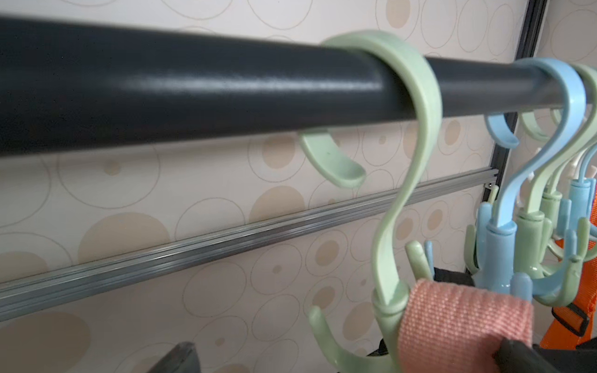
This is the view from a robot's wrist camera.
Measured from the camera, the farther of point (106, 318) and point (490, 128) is point (106, 318).
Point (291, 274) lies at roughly 64.0 centimeters from the camera.
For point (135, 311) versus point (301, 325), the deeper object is point (301, 325).
